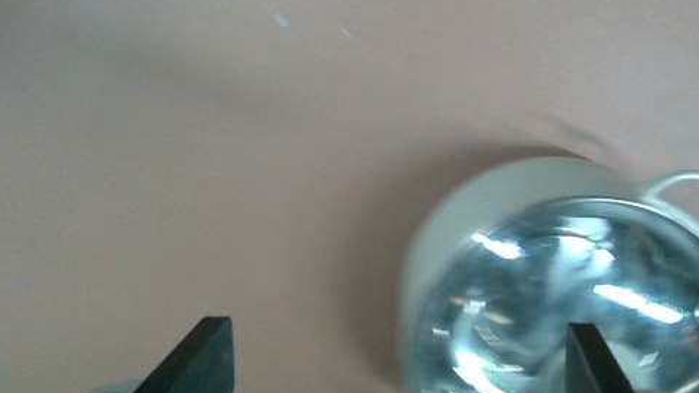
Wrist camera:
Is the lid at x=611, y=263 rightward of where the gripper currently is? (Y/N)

Y

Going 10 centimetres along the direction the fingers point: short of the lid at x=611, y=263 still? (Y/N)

Y

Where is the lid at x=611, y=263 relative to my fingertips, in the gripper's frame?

14.2 centimetres to the right, 5.5 centimetres down, 25.6 centimetres forward

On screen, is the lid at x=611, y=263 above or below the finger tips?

above

